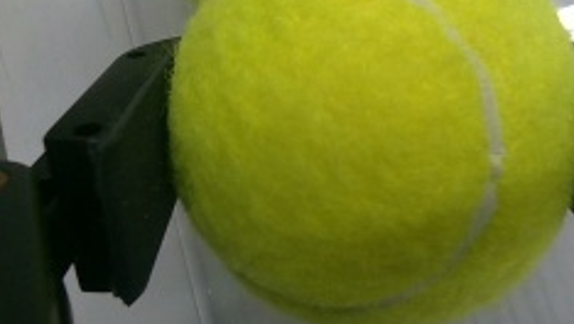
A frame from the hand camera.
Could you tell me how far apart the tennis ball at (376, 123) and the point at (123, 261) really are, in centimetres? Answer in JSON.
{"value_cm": 4.3}
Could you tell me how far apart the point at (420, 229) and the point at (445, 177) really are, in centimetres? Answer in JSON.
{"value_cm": 0.8}
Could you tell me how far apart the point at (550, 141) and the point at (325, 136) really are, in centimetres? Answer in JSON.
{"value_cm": 3.3}
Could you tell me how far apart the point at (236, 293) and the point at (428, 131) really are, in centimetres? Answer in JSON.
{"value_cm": 9.4}
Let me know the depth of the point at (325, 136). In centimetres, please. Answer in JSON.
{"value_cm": 7.4}
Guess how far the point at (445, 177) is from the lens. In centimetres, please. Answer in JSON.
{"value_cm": 7.3}
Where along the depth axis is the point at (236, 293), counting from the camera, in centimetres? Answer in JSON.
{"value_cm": 15.0}
